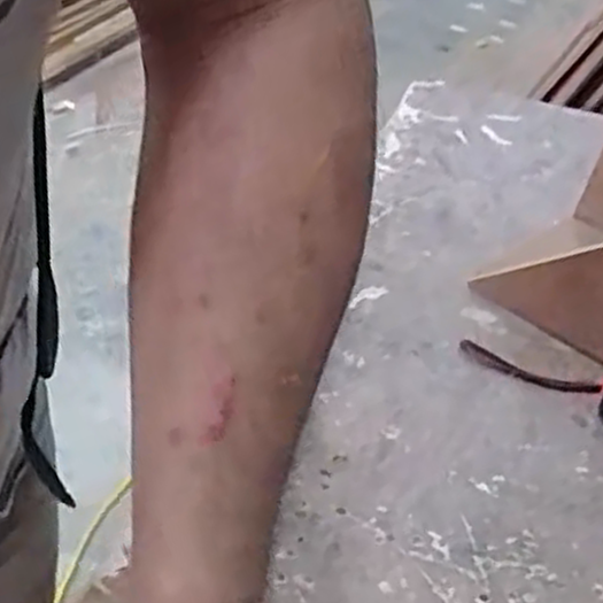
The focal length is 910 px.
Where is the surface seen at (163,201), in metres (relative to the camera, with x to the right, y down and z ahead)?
(-0.048, -0.034, 0.320)

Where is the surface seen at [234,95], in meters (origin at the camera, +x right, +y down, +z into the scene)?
(-0.022, -0.066, 0.304)

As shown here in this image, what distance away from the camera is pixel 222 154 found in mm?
305

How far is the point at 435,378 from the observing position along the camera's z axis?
2.278 feet

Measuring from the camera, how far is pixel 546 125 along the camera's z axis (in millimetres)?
1051

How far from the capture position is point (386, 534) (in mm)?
558

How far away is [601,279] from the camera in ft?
2.282

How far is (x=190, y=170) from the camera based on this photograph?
30.9 centimetres

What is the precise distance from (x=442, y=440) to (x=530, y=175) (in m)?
0.419

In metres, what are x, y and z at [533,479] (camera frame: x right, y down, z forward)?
(0.159, 0.122, 0.612)

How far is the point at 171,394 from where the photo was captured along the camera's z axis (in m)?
0.292

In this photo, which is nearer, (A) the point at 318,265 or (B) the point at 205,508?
(B) the point at 205,508

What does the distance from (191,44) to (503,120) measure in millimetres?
795

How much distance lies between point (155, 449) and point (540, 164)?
77.8cm

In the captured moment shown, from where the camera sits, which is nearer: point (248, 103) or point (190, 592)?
point (190, 592)

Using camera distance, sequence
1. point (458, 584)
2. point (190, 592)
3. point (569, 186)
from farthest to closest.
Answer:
point (569, 186), point (458, 584), point (190, 592)

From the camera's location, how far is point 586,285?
707mm

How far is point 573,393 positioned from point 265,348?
1.431 ft

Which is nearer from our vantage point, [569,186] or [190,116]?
[190,116]

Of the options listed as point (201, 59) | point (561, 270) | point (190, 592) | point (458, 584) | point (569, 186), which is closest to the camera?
point (190, 592)

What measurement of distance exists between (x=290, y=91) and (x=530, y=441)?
413 millimetres

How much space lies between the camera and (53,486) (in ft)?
1.599

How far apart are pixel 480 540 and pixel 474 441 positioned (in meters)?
0.091
